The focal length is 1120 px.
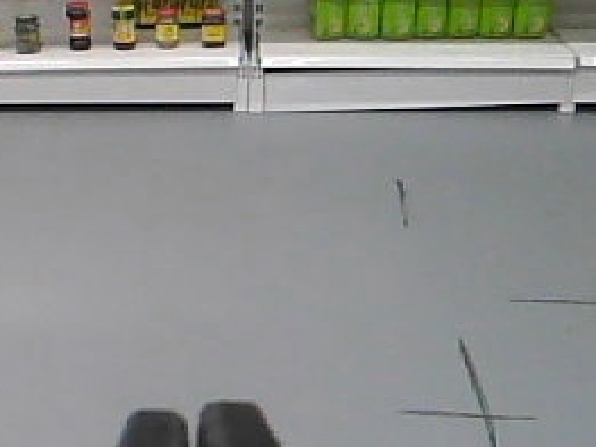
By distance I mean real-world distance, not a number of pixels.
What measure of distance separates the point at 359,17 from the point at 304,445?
1865 mm

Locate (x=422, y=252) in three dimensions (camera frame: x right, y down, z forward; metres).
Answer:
(0.257, 0.062, 2.371)

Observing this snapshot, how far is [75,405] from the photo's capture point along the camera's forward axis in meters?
1.826

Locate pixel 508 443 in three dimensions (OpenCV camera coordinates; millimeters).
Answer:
(316, 334, 1746)

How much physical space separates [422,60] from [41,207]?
121.4 centimetres

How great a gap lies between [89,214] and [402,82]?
108.8 centimetres

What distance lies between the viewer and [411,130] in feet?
10.133

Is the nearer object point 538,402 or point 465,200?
point 538,402

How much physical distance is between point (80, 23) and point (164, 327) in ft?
4.571

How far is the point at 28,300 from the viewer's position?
2.160 m

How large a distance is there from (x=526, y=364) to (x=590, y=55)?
5.042 feet

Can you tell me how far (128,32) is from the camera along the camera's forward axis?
321.4 centimetres

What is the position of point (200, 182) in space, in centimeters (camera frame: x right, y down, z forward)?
(-23.9, -9.9, 272.3)

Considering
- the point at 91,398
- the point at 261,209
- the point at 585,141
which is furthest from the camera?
the point at 585,141

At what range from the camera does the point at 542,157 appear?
291.8 centimetres

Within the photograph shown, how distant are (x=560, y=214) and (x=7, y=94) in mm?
1564

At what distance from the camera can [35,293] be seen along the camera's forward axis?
218.2 centimetres

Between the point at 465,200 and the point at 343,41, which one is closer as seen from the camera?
the point at 465,200

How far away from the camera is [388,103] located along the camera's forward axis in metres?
3.239

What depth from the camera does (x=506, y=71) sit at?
320.7 centimetres

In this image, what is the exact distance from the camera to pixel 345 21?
10.913ft

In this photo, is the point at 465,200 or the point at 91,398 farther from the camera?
the point at 465,200

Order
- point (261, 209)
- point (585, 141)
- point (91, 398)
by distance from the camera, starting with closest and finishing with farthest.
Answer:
point (91, 398)
point (261, 209)
point (585, 141)
